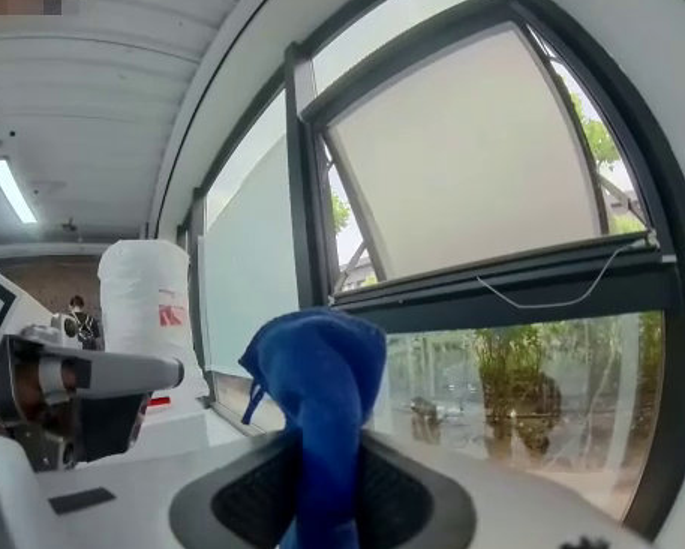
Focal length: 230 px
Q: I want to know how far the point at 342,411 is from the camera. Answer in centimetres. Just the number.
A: 7.4
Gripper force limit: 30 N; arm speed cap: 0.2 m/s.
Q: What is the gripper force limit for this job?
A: 30 N
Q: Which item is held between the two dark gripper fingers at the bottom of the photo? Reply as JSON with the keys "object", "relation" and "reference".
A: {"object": "blue cloth item", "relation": "between", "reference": "gripper fingers"}
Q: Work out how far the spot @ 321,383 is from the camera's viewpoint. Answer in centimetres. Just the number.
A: 8.1
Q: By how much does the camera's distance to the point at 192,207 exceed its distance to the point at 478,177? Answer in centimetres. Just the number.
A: 153.8
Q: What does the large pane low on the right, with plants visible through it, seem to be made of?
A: Glass
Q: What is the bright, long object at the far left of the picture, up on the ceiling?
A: A ceiling light
